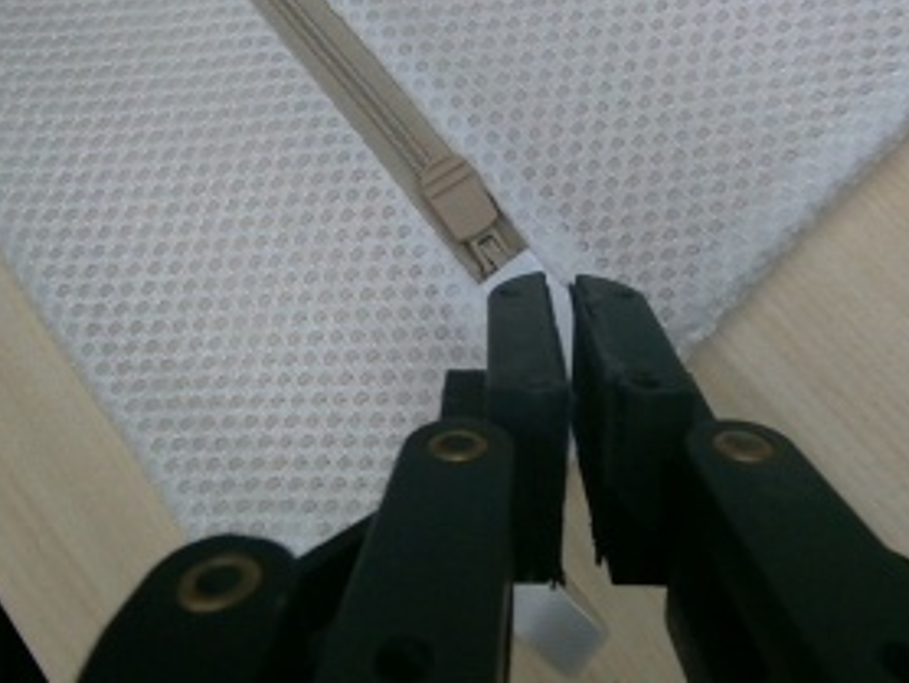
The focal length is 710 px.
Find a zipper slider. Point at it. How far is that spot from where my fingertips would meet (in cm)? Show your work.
Where the fingertips would meet: at (555, 331), depth ≈ 11.2 cm
Zipper slider: at (459, 200), depth ≈ 14.3 cm
Ahead = object depth − fingertip depth = 14.3 − 11.2 = 3.1 cm
Right of the fingertips ≈ -1.7 cm
Down from the fingertips ≈ -2.4 cm
Total distance = √(ahead² + right² + down²) = √(3.1² + (-1.7)² + (-2.4)²) = 4.3 cm
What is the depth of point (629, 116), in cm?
14.5
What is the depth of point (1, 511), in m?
0.14
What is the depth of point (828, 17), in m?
0.15
